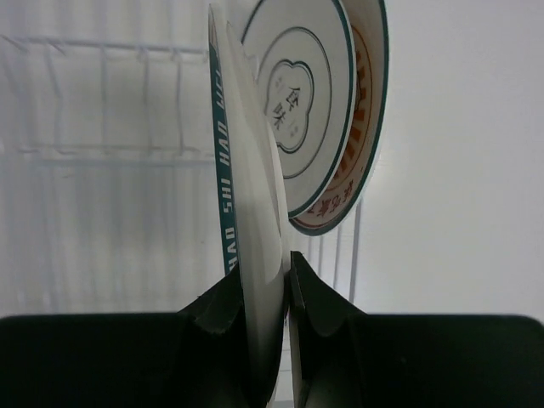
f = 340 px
The teal-rimmed plate @ <246, 212> and the orange plate @ <364, 118> are 0.121 m apart.
The grey-ringed plate @ <299, 110> and the spot at <309, 321> are 0.207 m apart.
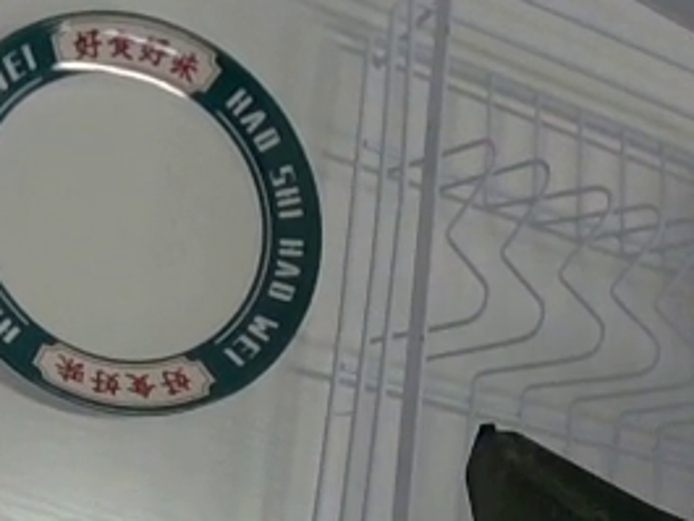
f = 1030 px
The spot at <629, 472> and the teal-rimmed plate @ <121, 210> are 0.305 m apart.
The spot at <305, 509> and the spot at <17, 263> are 0.167 m apart.
